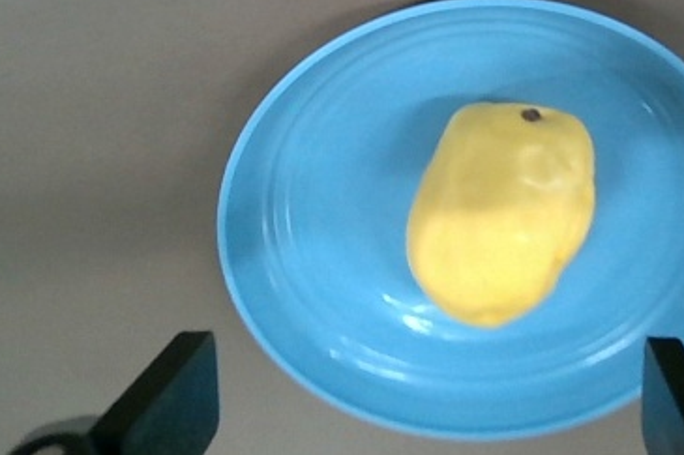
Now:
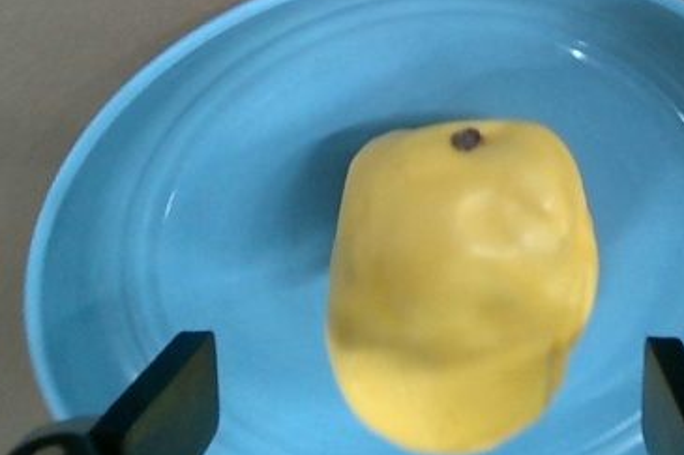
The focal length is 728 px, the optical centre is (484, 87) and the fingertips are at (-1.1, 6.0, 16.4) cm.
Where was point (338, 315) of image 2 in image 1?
[424, 210]
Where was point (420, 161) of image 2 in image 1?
[502, 122]
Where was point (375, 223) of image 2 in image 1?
[466, 154]
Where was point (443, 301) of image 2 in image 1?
[498, 209]
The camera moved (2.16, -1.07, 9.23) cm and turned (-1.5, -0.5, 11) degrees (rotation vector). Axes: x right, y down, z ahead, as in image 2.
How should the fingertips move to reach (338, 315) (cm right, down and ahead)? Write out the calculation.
Same point in image 1: (424, 210)
Lens distortion: small
Corrected for the turn = (424, 210) rotated by (1.5, 0.5, -11) degrees = (453, 199)
Disparity in y = 199 - 315 = -116 px
Pixels from centre = 199 - 87 = 112 px
Depth = (focal length × move down - pixels from centre × move ahead) / disparity = (728 × (-1.07) - 112 × 9.23) / (-116) = (-778.96 - 1033.76) / (-116) = -1812.72 / (-116) = 15.6 cm
Right of the camera = (x - centre x) × depth / focal length = (338 - 484) × 15.6 / 728 = -3.1 cm
Down from the camera = (y - centre y) × depth / focal length = (315 - 87) × 15.6 / 728 = 4.9 cm
Offset = (right, down, depth) - fingertips = (-3.1, 4.9, 15.6) - (-1.1, 6.0, 16.4) = (-2.0, -1.1, -0.8) cm
Would closing now pinch that exact spot? maybe
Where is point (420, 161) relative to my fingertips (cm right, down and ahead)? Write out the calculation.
Same point in image 1: (502, 122)
Lens distortion: small
Corrected for the turn = (502, 122) rotated by (1.5, 0.5, -11) degrees = (513, 98)
Disparity in x = 513 - 420 = 93 px
Pixels from centre = 513 - 484 = 29 px
Depth = (focal length × move right - pixels from centre × move ahead) / disparity = (728 × 2.16 - 29 × 9.23) / 93 = (1572.48 - 267.67) / 93 = 1304.81 / 93 = 14.0 cm
Right of the camera = (x - centre x) × depth / focal length = (420 - 484) × 14.0 / 728 = -1.2 cm
Down from the camera = (y - centre y) × depth / focal length = (161 - 87) × 14.0 / 728 = 1.4 cm
Offset = (right, down, depth) - fingertips = (-1.2, 1.4, 14.0) - (-1.1, 6.0, 16.4) = (-0.1, -4.6, -2.4) cm
Would closing now pinch that exact spot? no
